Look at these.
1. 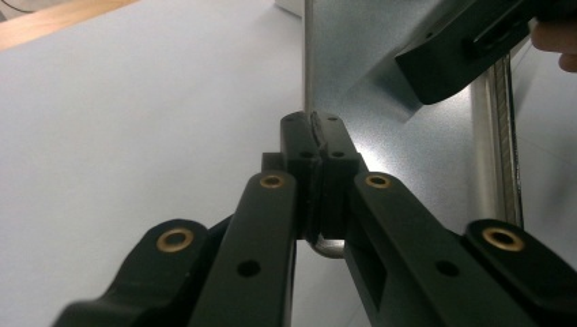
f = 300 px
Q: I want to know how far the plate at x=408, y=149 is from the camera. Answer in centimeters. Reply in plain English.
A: From the viewpoint of this photo, the plate at x=408, y=149 is 13.2 centimetres away.
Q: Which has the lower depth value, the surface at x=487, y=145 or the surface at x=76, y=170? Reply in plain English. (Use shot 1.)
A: Of the surface at x=487, y=145 and the surface at x=76, y=170, the one in front from the camera's view is the surface at x=487, y=145.
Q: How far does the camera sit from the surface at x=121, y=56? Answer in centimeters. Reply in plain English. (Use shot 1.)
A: From where the picture was taken, the surface at x=121, y=56 is about 29.6 centimetres away.
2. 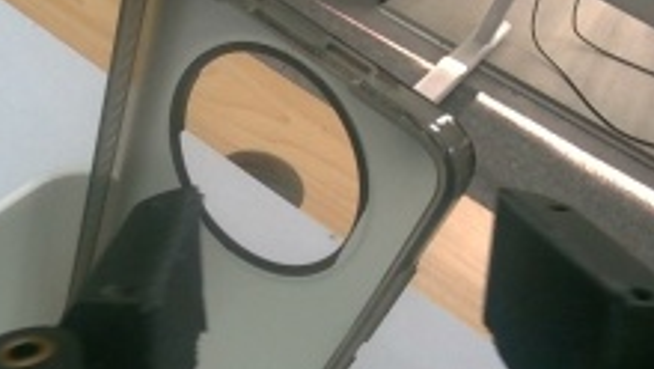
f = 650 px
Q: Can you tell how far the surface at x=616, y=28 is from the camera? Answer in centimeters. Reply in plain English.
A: The depth of the surface at x=616, y=28 is 200.7 centimetres.
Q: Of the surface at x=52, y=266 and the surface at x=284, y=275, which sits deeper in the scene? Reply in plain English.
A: Given the surface at x=52, y=266 and the surface at x=284, y=275, the farther one from the lens is the surface at x=52, y=266.
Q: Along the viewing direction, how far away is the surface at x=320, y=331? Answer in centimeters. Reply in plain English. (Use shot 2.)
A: The surface at x=320, y=331 is at a depth of 14.6 centimetres.
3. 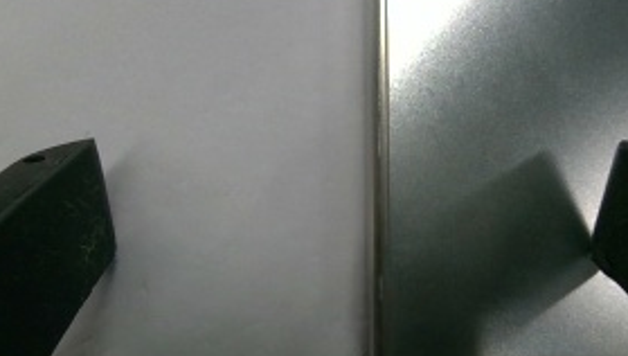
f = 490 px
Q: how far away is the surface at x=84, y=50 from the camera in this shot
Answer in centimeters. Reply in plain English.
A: The z-distance from the camera to the surface at x=84, y=50 is 9.7 centimetres.
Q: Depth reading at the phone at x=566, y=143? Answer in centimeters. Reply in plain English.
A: Along the camera's viewing axis, the phone at x=566, y=143 is 9.7 centimetres out.
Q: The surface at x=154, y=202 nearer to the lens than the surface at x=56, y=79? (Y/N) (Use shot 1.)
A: Y
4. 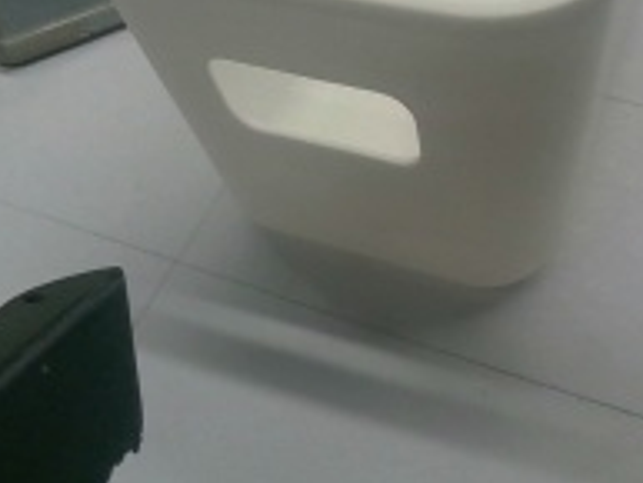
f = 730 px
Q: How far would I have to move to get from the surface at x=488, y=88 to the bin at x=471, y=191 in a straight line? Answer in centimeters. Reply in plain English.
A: Measured in 3D, the distance from the surface at x=488, y=88 to the bin at x=471, y=191 is 3.2 centimetres.
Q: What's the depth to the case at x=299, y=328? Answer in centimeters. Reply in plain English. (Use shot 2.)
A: The camera is separated from the case at x=299, y=328 by 14.9 centimetres.
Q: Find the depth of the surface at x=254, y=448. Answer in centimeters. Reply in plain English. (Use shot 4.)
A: The z-distance from the camera to the surface at x=254, y=448 is 17.3 centimetres.
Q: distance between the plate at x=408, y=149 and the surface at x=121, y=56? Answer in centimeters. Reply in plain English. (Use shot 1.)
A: In the real scene, the plate at x=408, y=149 and the surface at x=121, y=56 are separated by 29.4 centimetres, point to point.
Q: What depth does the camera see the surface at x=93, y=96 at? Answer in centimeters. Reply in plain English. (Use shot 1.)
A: From the lens, the surface at x=93, y=96 is about 26.0 centimetres away.
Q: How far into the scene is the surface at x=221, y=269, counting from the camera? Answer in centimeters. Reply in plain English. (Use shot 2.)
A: Looking through the camera, the surface at x=221, y=269 is about 15.8 centimetres away.
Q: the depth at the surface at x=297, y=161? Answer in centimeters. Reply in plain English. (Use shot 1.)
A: The surface at x=297, y=161 appears at a camera distance of 8.6 centimetres.
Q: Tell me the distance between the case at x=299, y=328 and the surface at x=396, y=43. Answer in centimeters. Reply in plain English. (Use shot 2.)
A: The case at x=299, y=328 and the surface at x=396, y=43 sit about 153.1 centimetres from each other.
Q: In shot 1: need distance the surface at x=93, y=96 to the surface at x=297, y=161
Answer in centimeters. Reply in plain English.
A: The actual distance between the surface at x=93, y=96 and the surface at x=297, y=161 is close to 25.5 centimetres.
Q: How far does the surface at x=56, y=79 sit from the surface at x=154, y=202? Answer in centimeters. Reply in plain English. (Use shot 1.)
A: Straight-line distance, the surface at x=154, y=202 to the surface at x=56, y=79: 17.3 centimetres.
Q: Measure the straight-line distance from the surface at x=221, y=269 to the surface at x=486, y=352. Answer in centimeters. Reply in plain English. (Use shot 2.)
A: Straight-line distance, the surface at x=221, y=269 to the surface at x=486, y=352: 16.7 centimetres.
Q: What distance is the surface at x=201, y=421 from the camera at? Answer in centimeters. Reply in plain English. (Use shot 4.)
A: The photo places the surface at x=201, y=421 at a depth of 18.0 centimetres.
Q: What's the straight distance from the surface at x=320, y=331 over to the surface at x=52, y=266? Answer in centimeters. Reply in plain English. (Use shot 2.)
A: In the real scene, the surface at x=320, y=331 and the surface at x=52, y=266 are separated by 9.0 centimetres, point to point.
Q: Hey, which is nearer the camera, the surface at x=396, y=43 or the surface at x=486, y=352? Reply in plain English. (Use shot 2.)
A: Between the surface at x=486, y=352 and the surface at x=396, y=43, the nearer to the camera turns out to be the surface at x=486, y=352.
